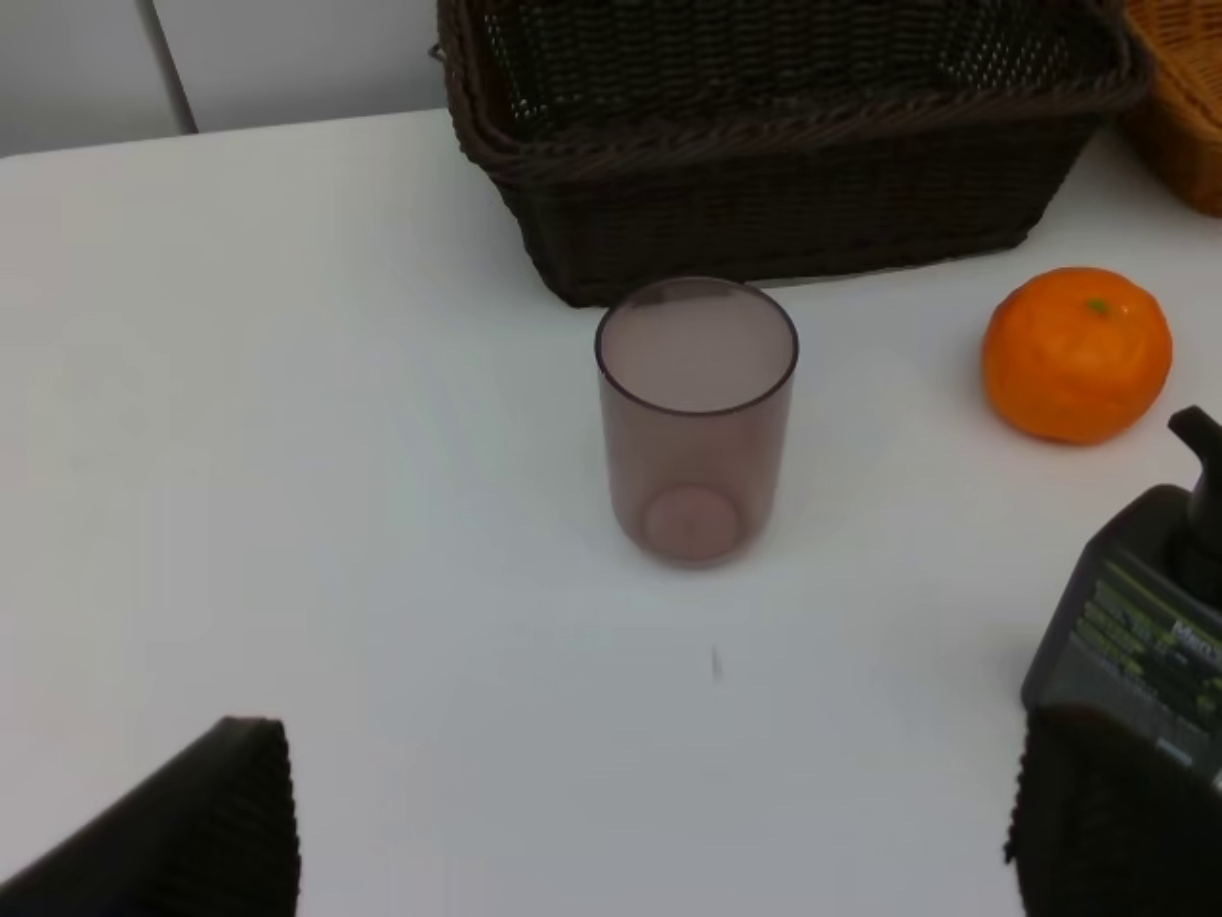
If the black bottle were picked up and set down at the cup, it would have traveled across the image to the left.
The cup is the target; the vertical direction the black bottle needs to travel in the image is up.
